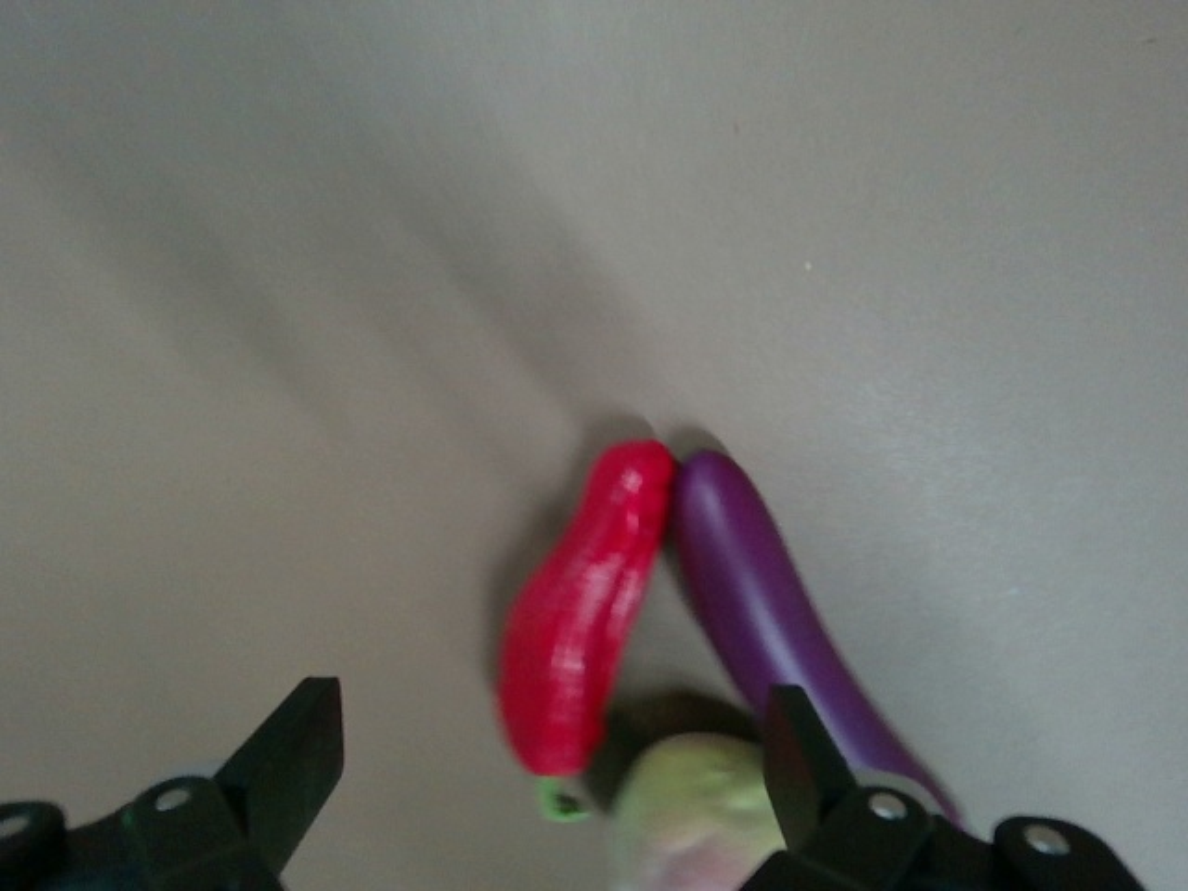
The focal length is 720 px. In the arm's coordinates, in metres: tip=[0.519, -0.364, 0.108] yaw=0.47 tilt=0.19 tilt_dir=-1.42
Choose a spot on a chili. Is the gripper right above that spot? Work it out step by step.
Chili: at (583, 596)
Going straight down, the gripper lands at: (584, 571)
Error right in the image: about 0.000 m
Error up in the image: about -0.009 m
Image right, in the arm's axes = (cos(yaw), sin(yaw)) = (cos(0.47), sin(0.47)) = (0.892, 0.453)
Image up, in the arm's axes = (-sin(yaw), cos(yaw)) = (-0.453, 0.892)
Move = error right * image right + error up * image up = 0.000 * (0.892, 0.453) + (-0.009) * (-0.453, 0.892) = (0.004, -0.008) m
Target = tip + move = (0.519, -0.364) + (0.004, -0.008) = (0.523, -0.372) m
Length of the move = sqrt(0.004^2 + (-0.008)^2) = 0.009 m
Lined up (within 0.02 m)? 0.009 < 0.02, so yes
